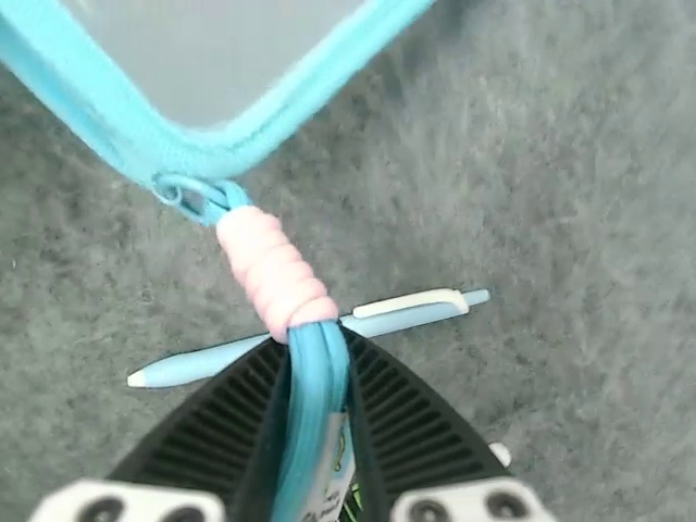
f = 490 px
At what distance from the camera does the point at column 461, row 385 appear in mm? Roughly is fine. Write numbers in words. Two hundred fourteen millimetres
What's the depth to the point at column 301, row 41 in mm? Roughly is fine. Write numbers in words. One hundred eighty-six millimetres
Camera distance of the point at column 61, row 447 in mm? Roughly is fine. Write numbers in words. One hundred eighty-five millimetres
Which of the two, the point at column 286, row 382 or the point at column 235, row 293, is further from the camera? The point at column 235, row 293
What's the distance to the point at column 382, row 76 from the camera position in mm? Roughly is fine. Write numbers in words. One hundred ninety-five millimetres
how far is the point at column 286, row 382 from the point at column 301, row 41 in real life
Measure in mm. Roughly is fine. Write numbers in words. One hundred thirty-two millimetres
